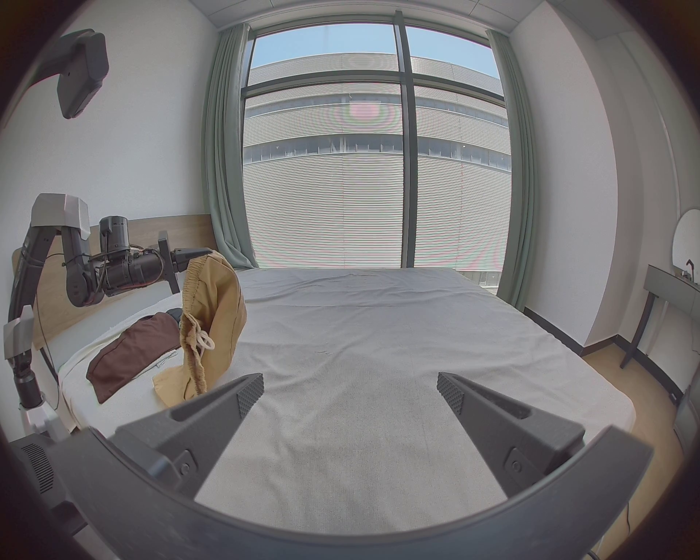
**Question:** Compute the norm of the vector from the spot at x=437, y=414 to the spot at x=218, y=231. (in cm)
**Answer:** About 168.8 centimetres.

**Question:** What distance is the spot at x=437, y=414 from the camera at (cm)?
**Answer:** About 30.9 centimetres.

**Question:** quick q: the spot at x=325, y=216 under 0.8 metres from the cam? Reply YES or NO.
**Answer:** NO.

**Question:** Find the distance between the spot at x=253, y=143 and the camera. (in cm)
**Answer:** About 125.2 centimetres.

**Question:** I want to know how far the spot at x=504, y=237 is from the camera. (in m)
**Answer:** About 1.376 metres.

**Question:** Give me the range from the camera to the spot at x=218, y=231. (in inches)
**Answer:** About 50.5 inches.

